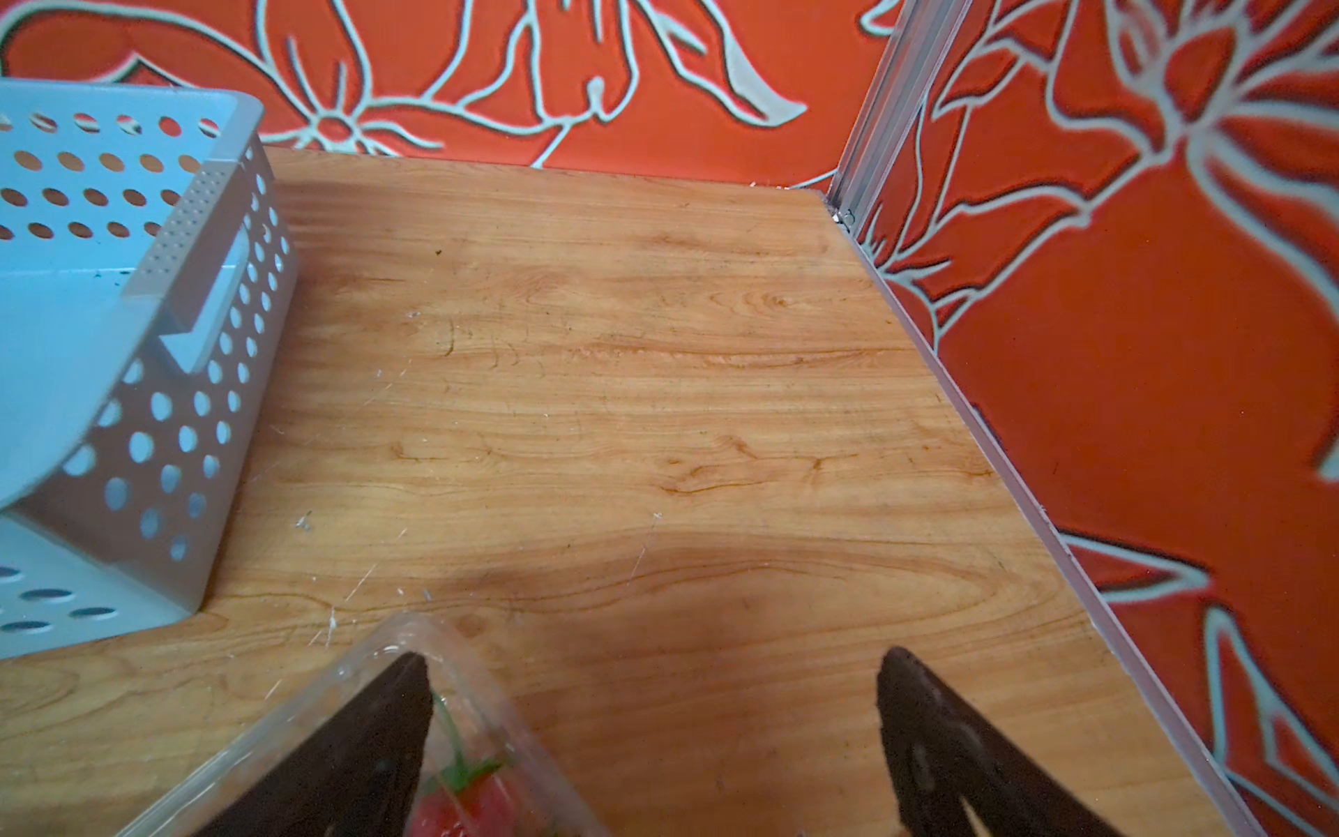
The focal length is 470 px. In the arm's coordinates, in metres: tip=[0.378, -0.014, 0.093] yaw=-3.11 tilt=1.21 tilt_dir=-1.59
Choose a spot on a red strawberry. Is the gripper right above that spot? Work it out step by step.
Red strawberry: at (463, 803)
Going straight down, the gripper lands at: (623, 751)
Offset right in the picture ≈ -0.047 m
Offset up in the picture ≈ -0.014 m
Picture right, in the arm's axes = (cos(yaw), sin(yaw)) = (cos(-3.11), sin(-3.11)) = (-1.000, -0.032)
Picture up, in the arm's axes = (-sin(yaw), cos(yaw)) = (0.032, -1.000)
Move = offset right * picture right + offset up * picture up = -0.047 * (-1.000, -0.032) + (-0.014) * (0.032, -1.000) = (0.047, 0.016) m
New position = tip + move = (0.378, -0.014) + (0.047, 0.016) = (0.425, 0.002) m
Distance to move = sqrt(0.047^2 + 0.016^2) = 0.050 m
Lined up (within 0.02 m)? 0.050 >= 0.02, so no
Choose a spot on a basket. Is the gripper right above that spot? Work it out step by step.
Basket: at (180, 404)
Going straight down, the gripper lands at: (623, 751)
Offset right in the picture ≈ -0.158 m
Offset up in the picture ≈ 0.079 m
Picture right, in the arm's axes = (cos(yaw), sin(yaw)) = (cos(-3.11), sin(-3.11)) = (-1.000, -0.032)
Picture up, in the arm's axes = (-sin(yaw), cos(yaw)) = (0.032, -1.000)
Move = offset right * picture right + offset up * picture up = -0.158 * (-1.000, -0.032) + 0.079 * (0.032, -1.000) = (0.161, -0.074) m
New position = tip + move = (0.378, -0.014) + (0.161, -0.074) = (0.539, -0.088) m
Distance to move = sqrt(0.161^2 + (-0.074)^2) = 0.177 m
Lined up (within 0.02 m)? 0.177 >= 0.02, so no
